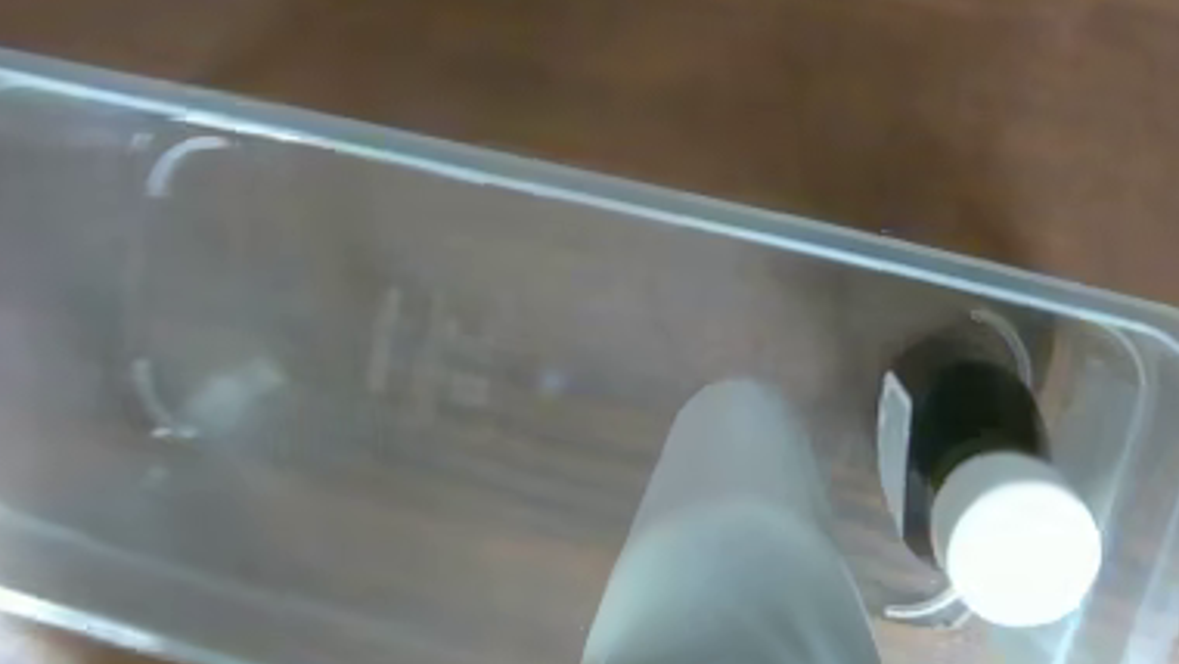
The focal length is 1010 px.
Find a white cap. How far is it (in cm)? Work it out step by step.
Pixel: (1016, 538)
Edges: (953, 471), (1074, 609)
Size in pixels = √((1074 − 953)² + (609 − 471)²) = 184 px
Physical size ≈ 3.5 cm
Depth = focal length × physical size / size in pixels = 1010 × 3.5 / 184 = 19.2 cm
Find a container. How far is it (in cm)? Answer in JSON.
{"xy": [259, 361], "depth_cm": 33.2}
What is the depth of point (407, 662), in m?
0.35
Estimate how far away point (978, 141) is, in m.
0.29
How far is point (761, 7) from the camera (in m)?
0.29
